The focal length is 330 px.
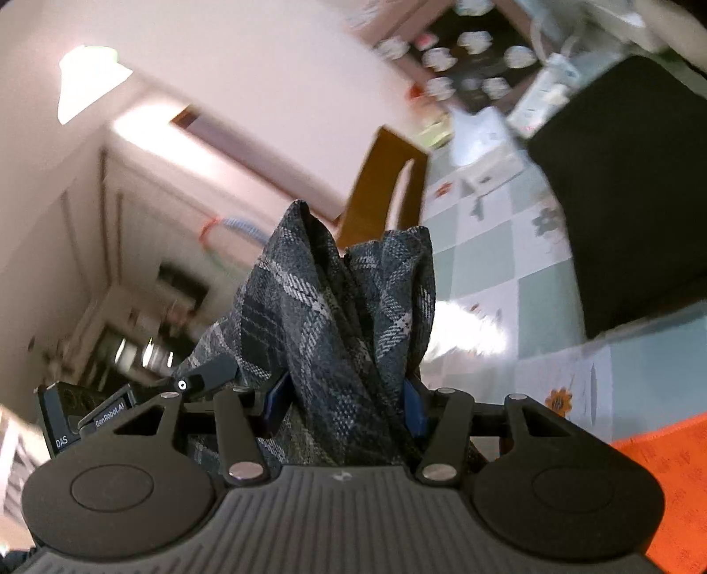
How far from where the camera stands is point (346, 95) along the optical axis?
30.47 inches

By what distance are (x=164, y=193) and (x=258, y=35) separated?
2164 millimetres

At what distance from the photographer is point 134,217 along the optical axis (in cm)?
271.2

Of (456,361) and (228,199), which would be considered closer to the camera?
(456,361)

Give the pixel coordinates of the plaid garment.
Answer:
(327, 309)

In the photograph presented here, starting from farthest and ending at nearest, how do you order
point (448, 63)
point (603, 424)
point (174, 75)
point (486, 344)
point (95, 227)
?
point (95, 227), point (174, 75), point (448, 63), point (486, 344), point (603, 424)

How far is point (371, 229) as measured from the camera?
0.61m

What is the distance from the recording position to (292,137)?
0.93 m

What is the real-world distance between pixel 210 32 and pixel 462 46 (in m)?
0.70

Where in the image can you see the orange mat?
(663,477)

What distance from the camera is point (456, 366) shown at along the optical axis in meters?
0.37

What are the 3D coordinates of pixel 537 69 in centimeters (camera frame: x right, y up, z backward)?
(34.6, 41.0, -41.0)

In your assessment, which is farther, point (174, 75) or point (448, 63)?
point (174, 75)

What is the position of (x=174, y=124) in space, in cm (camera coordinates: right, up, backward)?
(-146.6, 147.0, -225.6)

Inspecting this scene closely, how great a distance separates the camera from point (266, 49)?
68.8 centimetres

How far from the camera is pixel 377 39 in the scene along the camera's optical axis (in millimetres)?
456

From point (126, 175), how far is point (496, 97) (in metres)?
2.92

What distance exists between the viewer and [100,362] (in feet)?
12.21

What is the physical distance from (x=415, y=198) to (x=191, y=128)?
283.5 centimetres
